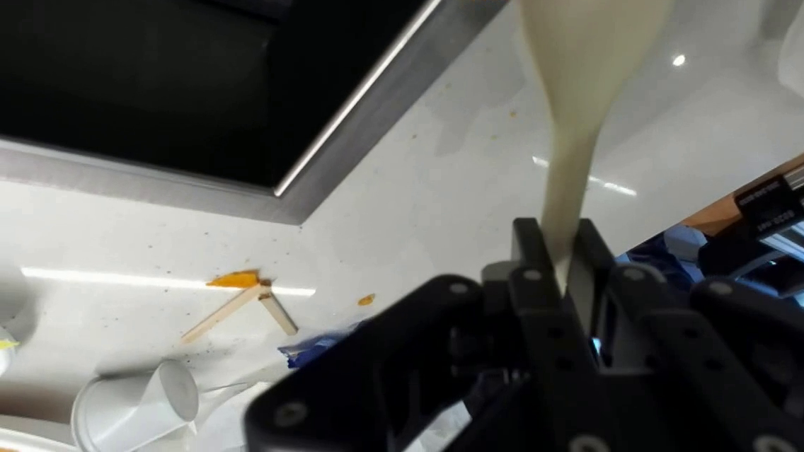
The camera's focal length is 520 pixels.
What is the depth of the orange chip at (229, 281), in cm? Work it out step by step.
Real size ≈ 2.3 cm
Edges: (207, 286), (260, 276)
Apparent size = √((260 − 207)² + (286 − 276)²) = 54 px
Distance from the camera = focal length × real size / apparent size = 520 × 2.3 / 54 = 22.1 cm
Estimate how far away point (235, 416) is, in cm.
36.7
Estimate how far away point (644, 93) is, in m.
0.186
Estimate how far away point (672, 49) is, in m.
0.169
